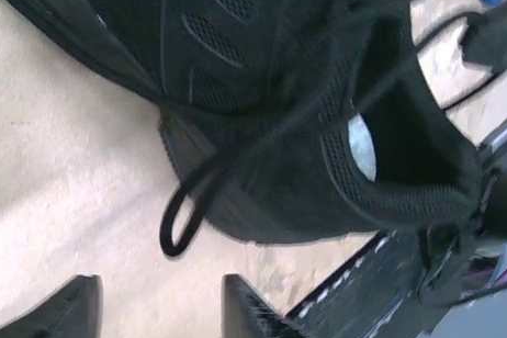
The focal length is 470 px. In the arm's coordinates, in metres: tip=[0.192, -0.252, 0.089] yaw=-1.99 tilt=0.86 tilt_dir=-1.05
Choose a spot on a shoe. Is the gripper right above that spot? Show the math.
Shoe: at (244, 27)
Spot straight below the gripper: (67, 235)
Gap right in the image ~ 0.030 m
Gap up in the image ~ 0.080 m
Image right, in the arm's axes = (cos(yaw), sin(yaw)) = (cos(-1.99), sin(-1.99)) = (-0.407, -0.913)
Image up, in the arm's axes = (-sin(yaw), cos(yaw)) = (0.913, -0.407)
Move = gap right * image right + gap up * image up = 0.030 * (-0.407, -0.913) + 0.080 * (0.913, -0.407) = (0.061, -0.060) m
Goal = tip + move = (0.192, -0.252) + (0.061, -0.060) = (0.253, -0.312) m
Distance to move = sqrt(0.061**2 + (-0.060)**2) = 0.086 m
Lined up (within 0.02 m)? 0.086 >= 0.02, so no
